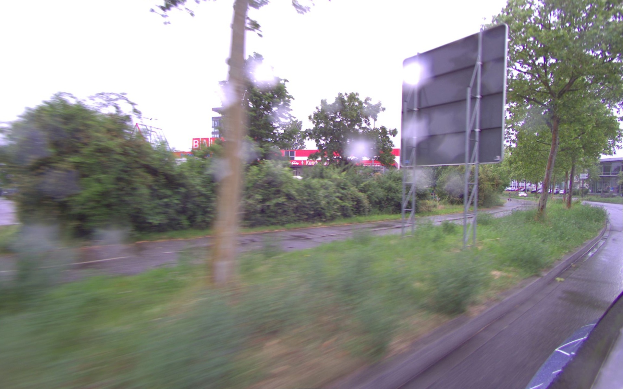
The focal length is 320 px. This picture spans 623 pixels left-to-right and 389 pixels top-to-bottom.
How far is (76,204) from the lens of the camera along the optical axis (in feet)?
26.6

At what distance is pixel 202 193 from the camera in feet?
34.1

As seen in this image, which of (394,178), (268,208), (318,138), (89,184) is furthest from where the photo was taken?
(318,138)

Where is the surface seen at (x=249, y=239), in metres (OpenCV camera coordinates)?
(-1.67, 1.34, 9.30)

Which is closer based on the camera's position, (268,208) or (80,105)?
(80,105)

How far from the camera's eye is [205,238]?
934 cm

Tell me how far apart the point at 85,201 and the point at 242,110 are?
6787 millimetres

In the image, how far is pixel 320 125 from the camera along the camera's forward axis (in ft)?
77.8

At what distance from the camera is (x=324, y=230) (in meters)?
11.4

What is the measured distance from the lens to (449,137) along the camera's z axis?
849 centimetres

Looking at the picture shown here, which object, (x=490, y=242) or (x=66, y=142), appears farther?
(x=66, y=142)

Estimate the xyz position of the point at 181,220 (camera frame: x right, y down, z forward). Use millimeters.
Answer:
(-3884, 888, 9907)

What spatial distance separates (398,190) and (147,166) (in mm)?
13667

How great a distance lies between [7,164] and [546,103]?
63.2ft

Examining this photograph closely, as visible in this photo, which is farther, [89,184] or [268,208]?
[268,208]

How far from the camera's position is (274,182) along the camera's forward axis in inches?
511

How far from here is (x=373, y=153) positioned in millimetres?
25201

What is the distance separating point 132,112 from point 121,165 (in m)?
1.74

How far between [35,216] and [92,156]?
1.98 metres

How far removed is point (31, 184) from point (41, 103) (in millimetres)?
2009

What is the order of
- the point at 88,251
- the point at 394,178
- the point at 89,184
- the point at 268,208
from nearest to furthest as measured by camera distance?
the point at 88,251 < the point at 89,184 < the point at 268,208 < the point at 394,178

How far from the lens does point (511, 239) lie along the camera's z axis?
7557 mm

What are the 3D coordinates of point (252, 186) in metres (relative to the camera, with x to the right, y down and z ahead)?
(-2.13, -0.15, 12.51)
